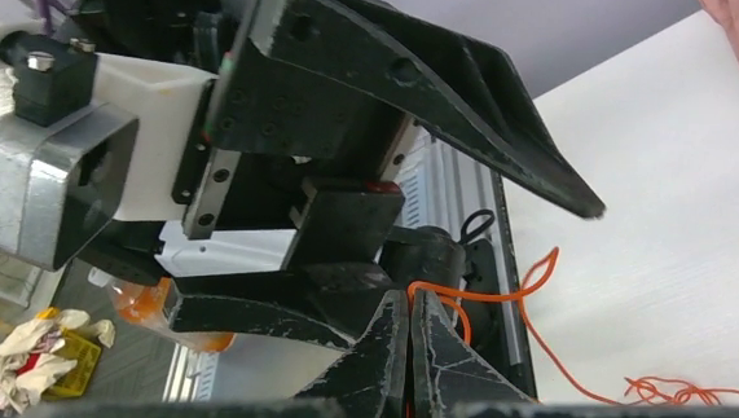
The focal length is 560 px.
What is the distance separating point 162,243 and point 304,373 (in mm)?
270

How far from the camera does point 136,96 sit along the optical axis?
0.575 ft

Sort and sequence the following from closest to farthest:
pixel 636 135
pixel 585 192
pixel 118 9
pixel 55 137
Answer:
1. pixel 55 137
2. pixel 585 192
3. pixel 118 9
4. pixel 636 135

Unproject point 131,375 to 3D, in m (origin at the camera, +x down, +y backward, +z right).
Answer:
(0.798, -2.718, -1.124)

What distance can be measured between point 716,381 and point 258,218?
35.5 cm

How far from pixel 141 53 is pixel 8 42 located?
77 mm

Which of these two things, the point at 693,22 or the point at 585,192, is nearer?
the point at 585,192

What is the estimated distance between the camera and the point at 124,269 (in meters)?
0.497

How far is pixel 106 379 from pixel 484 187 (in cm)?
279.8

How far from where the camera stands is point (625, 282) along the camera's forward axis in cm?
46.9

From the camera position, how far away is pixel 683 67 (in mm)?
547

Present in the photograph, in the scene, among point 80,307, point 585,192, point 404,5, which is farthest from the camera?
point 80,307

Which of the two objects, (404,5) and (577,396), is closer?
(577,396)

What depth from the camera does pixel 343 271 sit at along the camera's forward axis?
0.822ft

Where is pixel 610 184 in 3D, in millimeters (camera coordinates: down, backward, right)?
(-24, -535, 238)

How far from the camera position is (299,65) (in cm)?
16.7

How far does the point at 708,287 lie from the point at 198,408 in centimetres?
47.8

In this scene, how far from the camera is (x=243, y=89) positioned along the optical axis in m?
0.180

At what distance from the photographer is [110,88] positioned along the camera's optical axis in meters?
0.170

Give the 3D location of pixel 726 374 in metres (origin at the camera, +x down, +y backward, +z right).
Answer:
(0.120, -0.378, 0.260)

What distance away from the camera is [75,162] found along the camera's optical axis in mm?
150

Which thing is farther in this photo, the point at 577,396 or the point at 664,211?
the point at 664,211

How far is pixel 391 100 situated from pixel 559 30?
1.801 ft
